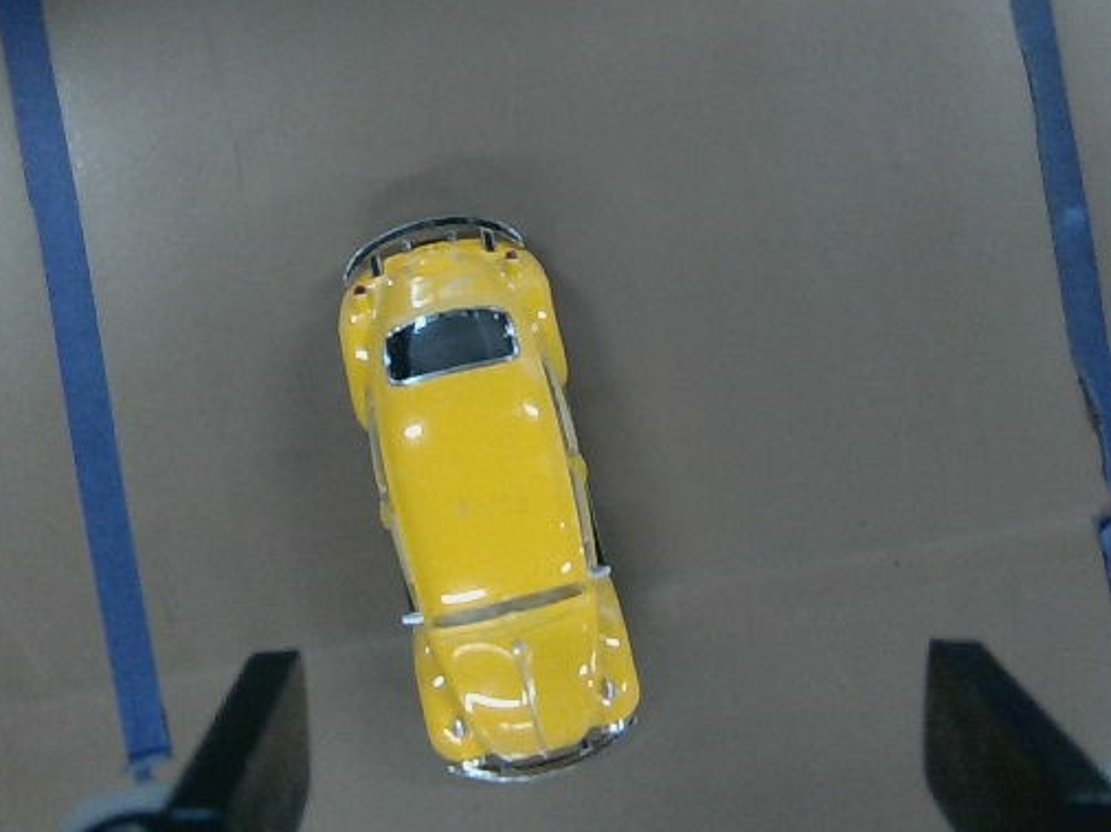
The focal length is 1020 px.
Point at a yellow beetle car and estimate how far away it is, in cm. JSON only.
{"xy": [449, 328], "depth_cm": 21.1}
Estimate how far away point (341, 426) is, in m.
0.242
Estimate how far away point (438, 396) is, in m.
0.205
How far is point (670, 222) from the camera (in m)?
0.246
